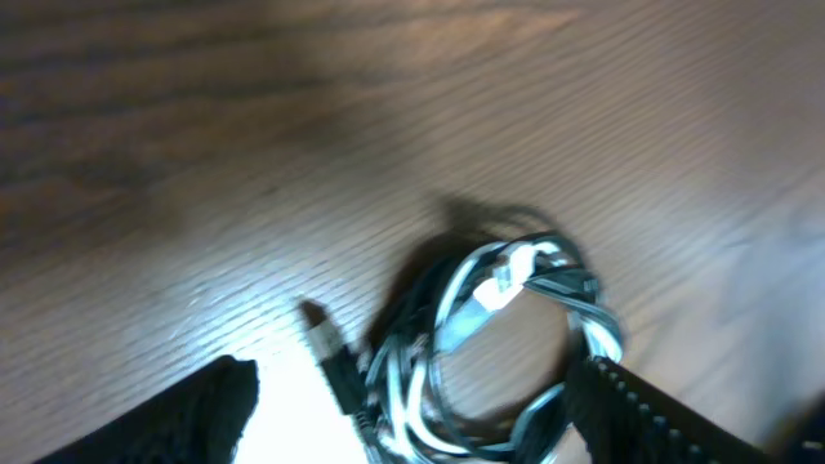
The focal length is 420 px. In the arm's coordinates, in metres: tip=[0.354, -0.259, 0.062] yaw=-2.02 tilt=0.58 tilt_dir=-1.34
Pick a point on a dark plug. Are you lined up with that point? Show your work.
Dark plug: at (328, 351)
Where the gripper would land: (328, 304)
Error right in the picture ≈ 0.000 m
Error up in the picture ≈ -0.018 m
Picture right, in the arm's axes = (cos(yaw), sin(yaw)) = (cos(-2.02), sin(-2.02)) = (-0.434, -0.901)
Picture up, in the arm's axes = (-sin(yaw), cos(yaw)) = (0.901, -0.434)
Move = error right × picture right + error up × picture up = 0.000 × (-0.434, -0.901) + (-0.018) × (0.901, -0.434) = (-0.016, 0.008) m
Goal = tip + move = (0.354, -0.259) + (-0.016, 0.008) = (0.338, -0.251) m
Length of the move = √((-0.016)² + 0.008²) = 0.018 m
Lined up (within 0.02 m)? 0.018 < 0.02, so yes
